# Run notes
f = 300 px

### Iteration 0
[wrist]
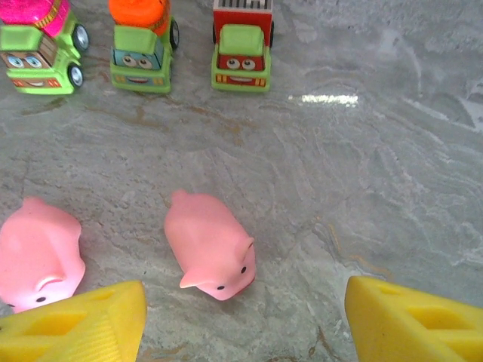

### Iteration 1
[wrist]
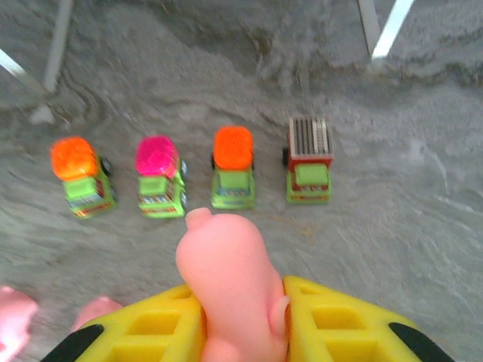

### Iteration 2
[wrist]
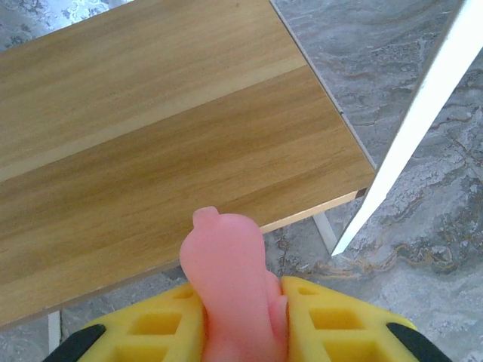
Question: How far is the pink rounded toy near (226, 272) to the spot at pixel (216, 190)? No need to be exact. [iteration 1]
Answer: Roughly 12 cm.

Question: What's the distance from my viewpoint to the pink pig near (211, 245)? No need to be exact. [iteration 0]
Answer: Roughly 12 cm.

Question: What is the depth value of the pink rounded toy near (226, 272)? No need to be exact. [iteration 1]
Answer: Roughly 7 cm.

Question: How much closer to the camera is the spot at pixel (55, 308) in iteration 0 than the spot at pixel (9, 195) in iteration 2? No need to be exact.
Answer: 9 cm.

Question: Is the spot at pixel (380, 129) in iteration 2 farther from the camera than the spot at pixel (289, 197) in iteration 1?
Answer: Yes.

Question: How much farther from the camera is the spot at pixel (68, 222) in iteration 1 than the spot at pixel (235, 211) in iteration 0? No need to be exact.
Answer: 8 cm.

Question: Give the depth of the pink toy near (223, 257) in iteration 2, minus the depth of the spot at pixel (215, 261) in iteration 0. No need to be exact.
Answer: -4 cm.

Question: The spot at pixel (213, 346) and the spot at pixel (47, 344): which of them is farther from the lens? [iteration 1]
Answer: The spot at pixel (47, 344).

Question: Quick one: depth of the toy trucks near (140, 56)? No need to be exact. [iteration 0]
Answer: Roughly 13 cm.

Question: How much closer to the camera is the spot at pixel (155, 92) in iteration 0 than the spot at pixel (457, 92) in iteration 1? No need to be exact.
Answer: 6 cm.

